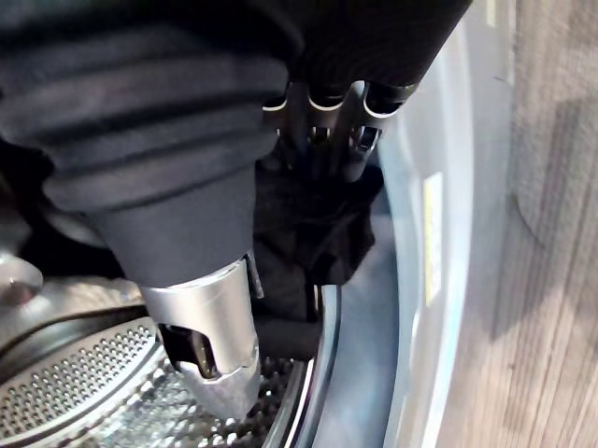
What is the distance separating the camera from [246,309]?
7.2cm

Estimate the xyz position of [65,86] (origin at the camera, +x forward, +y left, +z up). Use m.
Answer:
(0.039, 0.032, 0.021)

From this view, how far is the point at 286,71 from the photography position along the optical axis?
6.3 cm

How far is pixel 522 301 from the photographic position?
353 mm

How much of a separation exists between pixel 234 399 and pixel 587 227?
383 millimetres

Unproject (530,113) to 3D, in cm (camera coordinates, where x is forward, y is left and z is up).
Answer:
(27.8, -23.6, 12.0)

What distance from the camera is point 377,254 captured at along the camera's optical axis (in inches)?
6.43

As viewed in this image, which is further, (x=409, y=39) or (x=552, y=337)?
(x=552, y=337)

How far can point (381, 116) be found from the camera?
109mm

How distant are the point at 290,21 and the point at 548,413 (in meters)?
0.550

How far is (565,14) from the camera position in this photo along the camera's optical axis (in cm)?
23.4

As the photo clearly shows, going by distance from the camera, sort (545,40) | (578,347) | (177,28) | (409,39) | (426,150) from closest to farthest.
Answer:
(177,28) < (409,39) < (426,150) < (545,40) < (578,347)

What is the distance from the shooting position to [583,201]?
27.8 cm

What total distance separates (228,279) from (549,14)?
14.29 inches

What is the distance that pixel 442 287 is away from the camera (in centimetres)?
18.0

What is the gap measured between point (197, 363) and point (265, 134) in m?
0.058

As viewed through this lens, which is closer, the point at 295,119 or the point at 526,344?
the point at 295,119

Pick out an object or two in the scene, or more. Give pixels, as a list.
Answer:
- black garment (312, 234)
